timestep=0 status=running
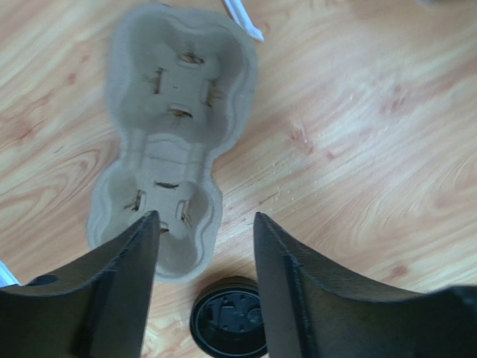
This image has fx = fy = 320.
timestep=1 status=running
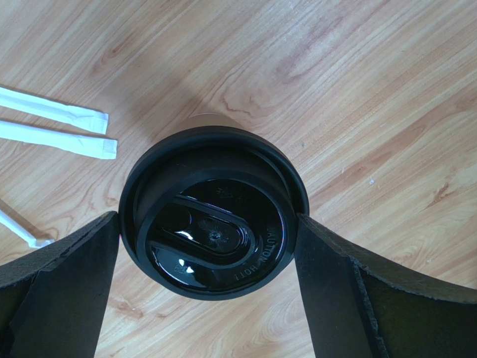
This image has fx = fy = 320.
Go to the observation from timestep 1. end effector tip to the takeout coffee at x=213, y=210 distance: 1.8 centimeters
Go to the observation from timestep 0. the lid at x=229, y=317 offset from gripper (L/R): 2.2 centimeters right
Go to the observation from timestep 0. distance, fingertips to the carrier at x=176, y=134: 11.0 centimeters
